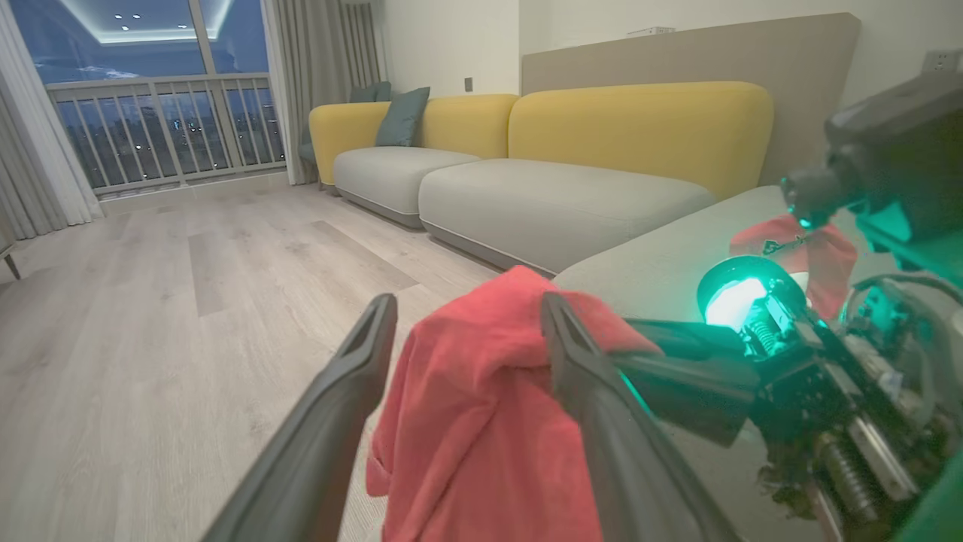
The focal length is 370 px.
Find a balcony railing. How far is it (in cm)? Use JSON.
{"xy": [162, 130], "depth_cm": 307.6}
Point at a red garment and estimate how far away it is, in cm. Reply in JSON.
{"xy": [476, 460], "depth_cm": 12.8}
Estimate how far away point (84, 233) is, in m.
2.40
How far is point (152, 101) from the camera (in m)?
2.99
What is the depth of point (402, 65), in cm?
348.1
